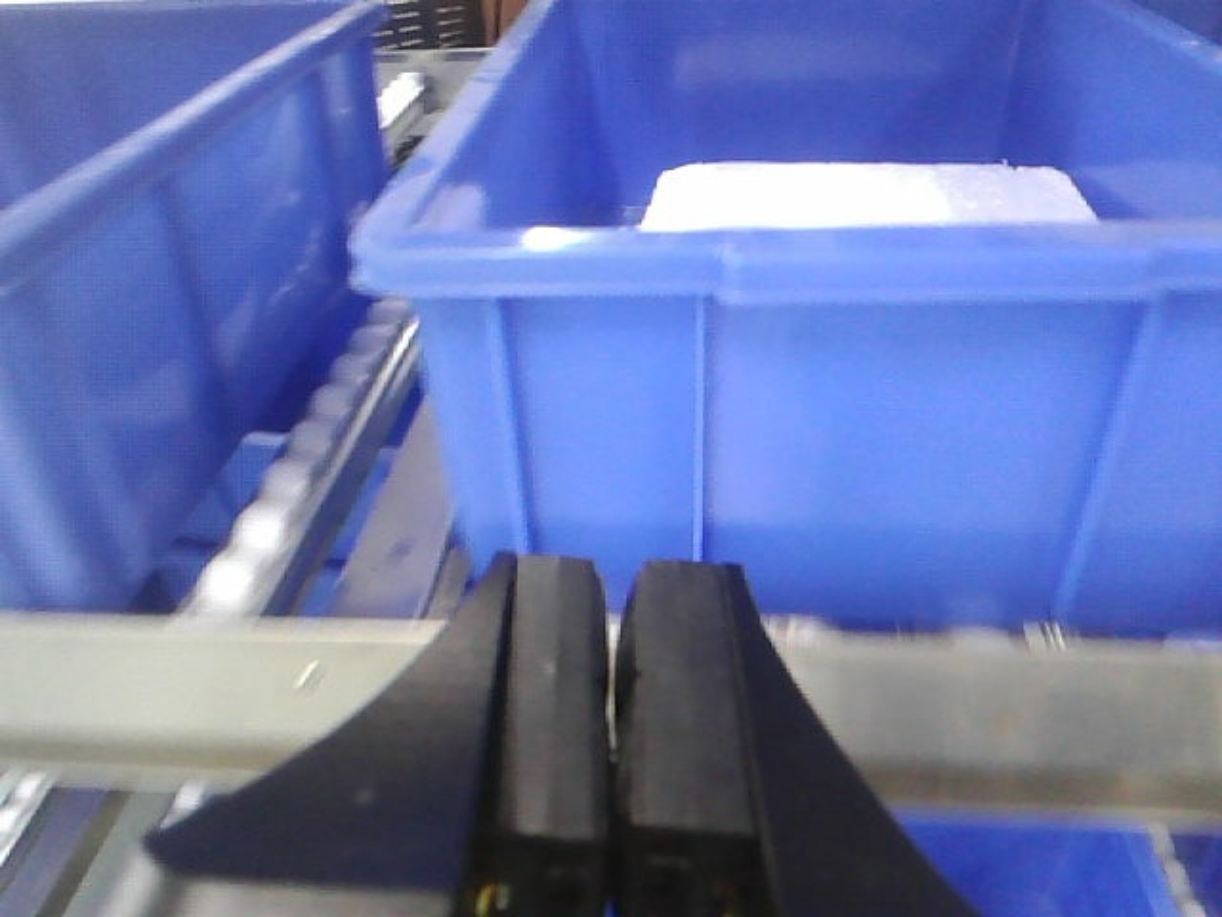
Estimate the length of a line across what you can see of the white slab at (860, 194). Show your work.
True size ≈ 24.3 cm
Edge pixels: (651, 198), (1079, 191)
Apparent size = √((1079 - 651)² + (198 - 191)²) = 428 px
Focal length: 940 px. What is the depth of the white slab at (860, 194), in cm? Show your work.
Depth = focal length × true size / apparent size = 940 × 24.3 / 428 = 53.4 cm
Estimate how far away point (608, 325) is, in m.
0.315
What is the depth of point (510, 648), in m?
0.099
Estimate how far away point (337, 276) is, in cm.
62.3
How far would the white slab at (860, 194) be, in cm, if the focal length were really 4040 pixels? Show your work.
Depth = focal length × true size / apparent size = 4040 × 24.3 / 428 = 229.4 cm
